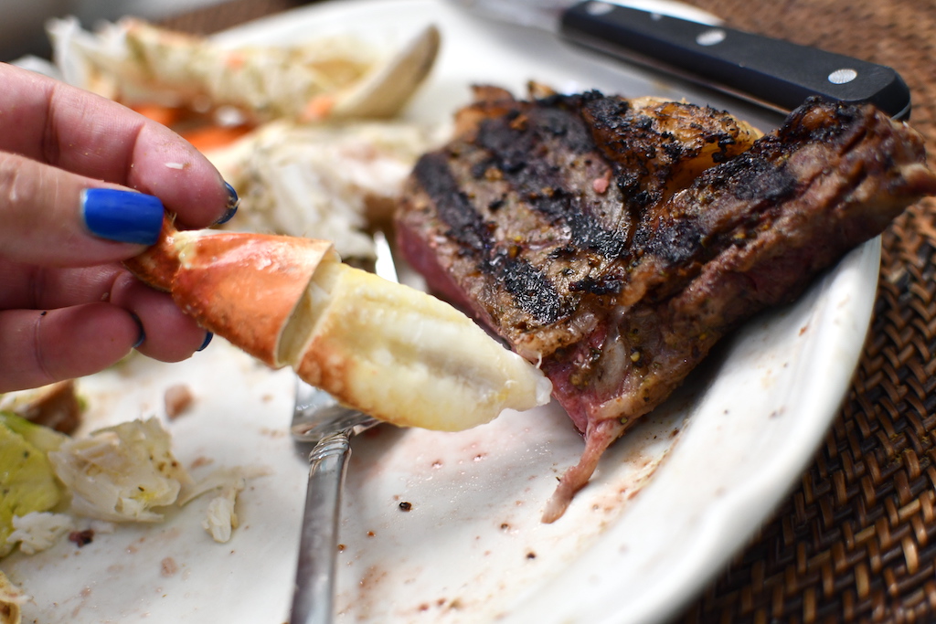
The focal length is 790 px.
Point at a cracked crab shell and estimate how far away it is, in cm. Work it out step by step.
Location: (245, 284)
Opposite edges: (174, 280), (337, 260)
Apparent size = √((337 - 174)² + (280 - 260)²) = 164 px
Physical size ≈ 2.8 cm
Distance from the camera = focal length × physical size / apparent size = 790 × 2.8 / 164 = 13.5 cm
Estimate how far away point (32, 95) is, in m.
0.159
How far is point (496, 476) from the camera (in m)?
0.150
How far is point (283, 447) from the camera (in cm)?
17.6
